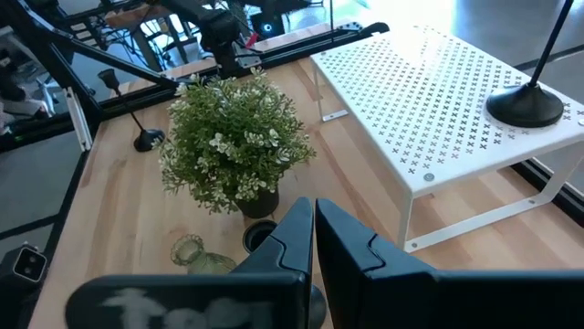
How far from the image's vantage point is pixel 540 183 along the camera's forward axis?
40.3cm

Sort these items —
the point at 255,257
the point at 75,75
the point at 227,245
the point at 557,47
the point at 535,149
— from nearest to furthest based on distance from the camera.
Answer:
the point at 255,257
the point at 535,149
the point at 227,245
the point at 75,75
the point at 557,47

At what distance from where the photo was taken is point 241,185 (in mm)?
330

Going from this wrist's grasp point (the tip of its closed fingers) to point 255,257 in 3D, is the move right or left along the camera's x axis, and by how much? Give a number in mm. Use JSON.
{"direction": "left", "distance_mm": 18}

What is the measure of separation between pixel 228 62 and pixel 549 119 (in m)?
0.652

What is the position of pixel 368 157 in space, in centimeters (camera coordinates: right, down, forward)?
(13.0, -1.2, 51.0)

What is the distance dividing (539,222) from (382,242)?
0.427m

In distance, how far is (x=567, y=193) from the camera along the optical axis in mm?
380

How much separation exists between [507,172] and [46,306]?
2.294ft

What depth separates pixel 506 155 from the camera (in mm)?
290

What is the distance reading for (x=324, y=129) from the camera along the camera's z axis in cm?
58.3

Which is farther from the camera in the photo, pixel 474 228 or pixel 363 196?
pixel 363 196

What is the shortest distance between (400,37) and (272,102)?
0.283 meters

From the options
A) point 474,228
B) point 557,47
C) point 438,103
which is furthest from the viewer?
point 557,47

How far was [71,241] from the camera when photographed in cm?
50.0

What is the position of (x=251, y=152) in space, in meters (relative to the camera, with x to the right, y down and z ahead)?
(-0.046, -0.014, 0.337)

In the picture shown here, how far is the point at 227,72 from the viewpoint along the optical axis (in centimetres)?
77.5

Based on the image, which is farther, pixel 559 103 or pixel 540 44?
pixel 540 44

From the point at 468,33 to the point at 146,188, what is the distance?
2.742 meters

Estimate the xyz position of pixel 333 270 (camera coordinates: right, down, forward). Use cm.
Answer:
(1.2, 2.9, 8.4)

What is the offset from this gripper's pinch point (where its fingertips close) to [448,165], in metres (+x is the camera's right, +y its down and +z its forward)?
(0.144, -0.017, 0.184)

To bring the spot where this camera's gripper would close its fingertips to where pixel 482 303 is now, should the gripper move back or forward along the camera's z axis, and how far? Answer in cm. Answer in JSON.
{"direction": "back", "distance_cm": 7.3}

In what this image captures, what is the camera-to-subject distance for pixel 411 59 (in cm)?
43.9

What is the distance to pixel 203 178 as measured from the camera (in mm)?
345

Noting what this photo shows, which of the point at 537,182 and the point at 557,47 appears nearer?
the point at 537,182

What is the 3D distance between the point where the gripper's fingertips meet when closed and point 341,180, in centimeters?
38.4

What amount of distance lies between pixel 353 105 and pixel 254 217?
8.81 inches
